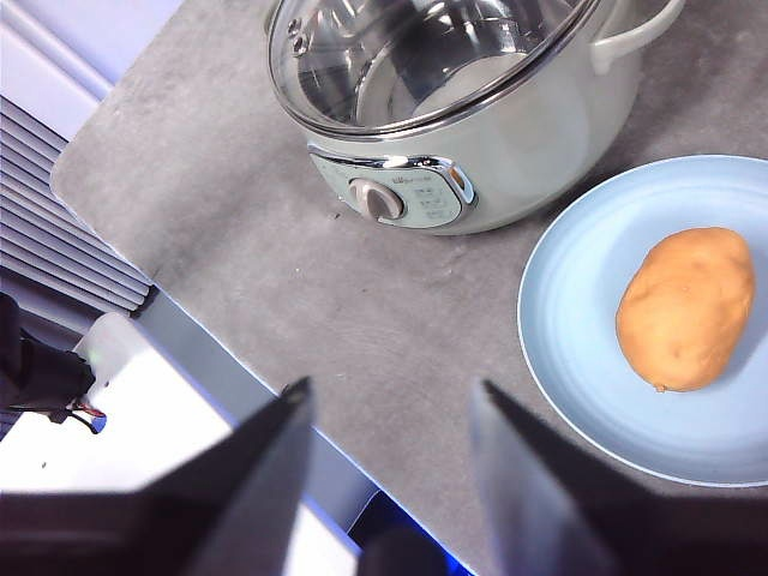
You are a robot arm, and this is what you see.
> longest dimension the potato
9.2cm
> For this image, determine the depth of the plate.
30.0cm
> The potato at x=684, y=309 is how far from the lid at x=358, y=66?
30.1cm
> The potato or the lid: which one is nearer the camera?
The potato
